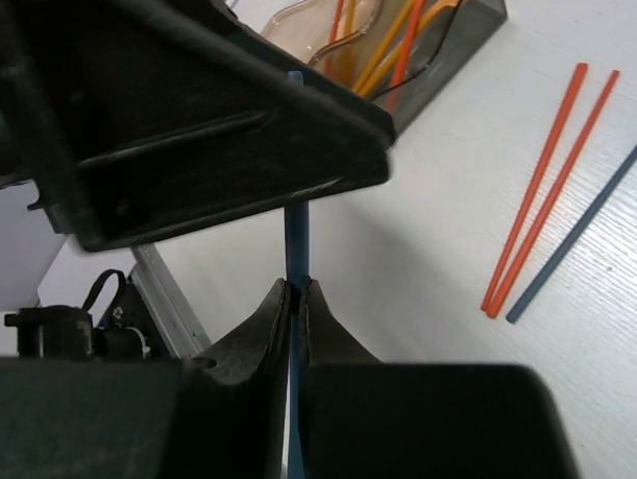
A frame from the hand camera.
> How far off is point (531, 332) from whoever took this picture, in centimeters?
About 27.5cm.
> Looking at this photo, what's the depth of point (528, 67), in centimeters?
About 31.3cm.
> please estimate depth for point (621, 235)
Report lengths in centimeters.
About 25.8cm.
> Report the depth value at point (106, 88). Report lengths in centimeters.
About 10.8cm.
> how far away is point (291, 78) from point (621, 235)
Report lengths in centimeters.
About 25.5cm.
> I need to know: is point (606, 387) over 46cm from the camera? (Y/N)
N.
